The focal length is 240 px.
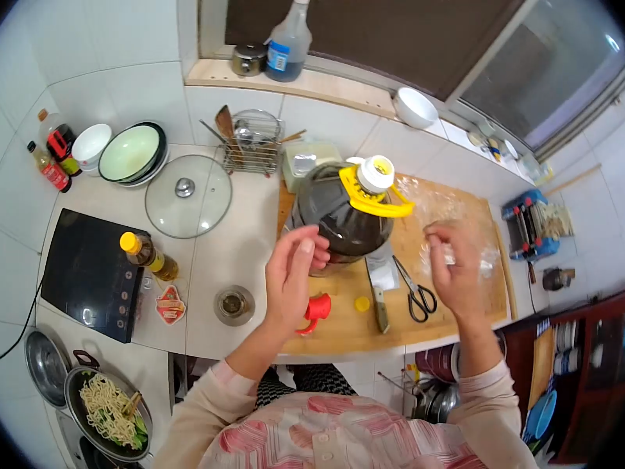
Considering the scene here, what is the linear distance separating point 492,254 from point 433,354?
604 millimetres

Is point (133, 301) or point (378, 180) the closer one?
point (378, 180)

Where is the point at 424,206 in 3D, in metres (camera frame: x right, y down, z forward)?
(0.392, -0.096, 0.776)

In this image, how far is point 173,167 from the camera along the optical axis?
24.06 inches

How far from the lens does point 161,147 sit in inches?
20.42

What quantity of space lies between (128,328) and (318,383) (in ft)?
1.675

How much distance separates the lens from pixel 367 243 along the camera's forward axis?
1.176ft

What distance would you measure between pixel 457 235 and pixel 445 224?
22mm

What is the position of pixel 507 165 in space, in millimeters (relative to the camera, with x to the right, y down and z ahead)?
(770, -259, 681)

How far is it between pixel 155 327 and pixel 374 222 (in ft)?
1.902

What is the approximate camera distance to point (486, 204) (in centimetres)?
90.7

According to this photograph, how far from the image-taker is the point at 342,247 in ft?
1.152

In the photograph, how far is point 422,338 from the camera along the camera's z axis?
602mm

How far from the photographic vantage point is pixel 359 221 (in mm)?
349

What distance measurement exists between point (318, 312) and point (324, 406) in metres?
0.259

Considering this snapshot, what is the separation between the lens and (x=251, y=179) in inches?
25.93

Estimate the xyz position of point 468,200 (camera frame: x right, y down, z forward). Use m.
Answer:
(0.663, -0.136, 0.858)

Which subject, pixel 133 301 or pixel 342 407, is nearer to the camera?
pixel 342 407

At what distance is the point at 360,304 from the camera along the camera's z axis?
601mm

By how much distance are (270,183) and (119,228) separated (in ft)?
1.448
